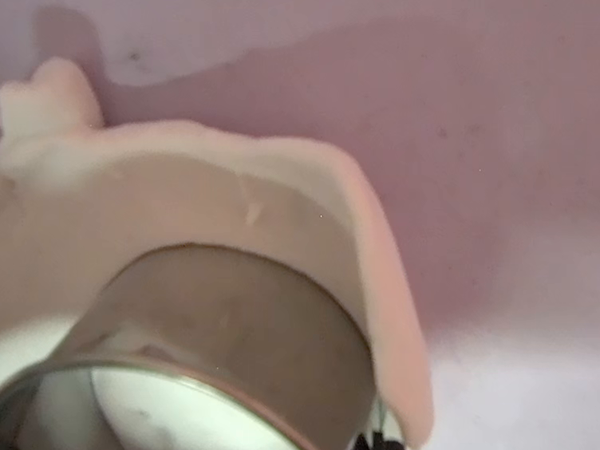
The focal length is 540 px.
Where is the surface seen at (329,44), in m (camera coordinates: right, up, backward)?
(0.006, 0.030, -0.091)

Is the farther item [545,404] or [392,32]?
[545,404]

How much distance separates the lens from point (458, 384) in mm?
118

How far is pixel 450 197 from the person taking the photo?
98mm

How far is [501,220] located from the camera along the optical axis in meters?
0.098

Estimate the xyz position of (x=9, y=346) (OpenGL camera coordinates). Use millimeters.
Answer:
(-60, -23, -126)

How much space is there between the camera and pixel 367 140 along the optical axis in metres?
0.097

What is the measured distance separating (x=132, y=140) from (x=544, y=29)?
76 millimetres

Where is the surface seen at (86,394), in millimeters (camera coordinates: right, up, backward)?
(-43, -32, -124)

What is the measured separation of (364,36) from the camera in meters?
0.089

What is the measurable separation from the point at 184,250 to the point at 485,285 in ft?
0.198

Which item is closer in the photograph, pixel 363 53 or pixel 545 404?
pixel 363 53

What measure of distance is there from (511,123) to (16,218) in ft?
0.323

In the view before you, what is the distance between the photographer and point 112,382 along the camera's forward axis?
0.122 m

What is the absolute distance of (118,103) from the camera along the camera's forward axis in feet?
0.353

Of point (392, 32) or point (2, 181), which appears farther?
point (2, 181)

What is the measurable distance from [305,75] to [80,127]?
0.150ft

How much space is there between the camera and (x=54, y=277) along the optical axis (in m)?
0.122

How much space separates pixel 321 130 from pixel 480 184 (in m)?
0.031

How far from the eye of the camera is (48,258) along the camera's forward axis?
0.121 meters
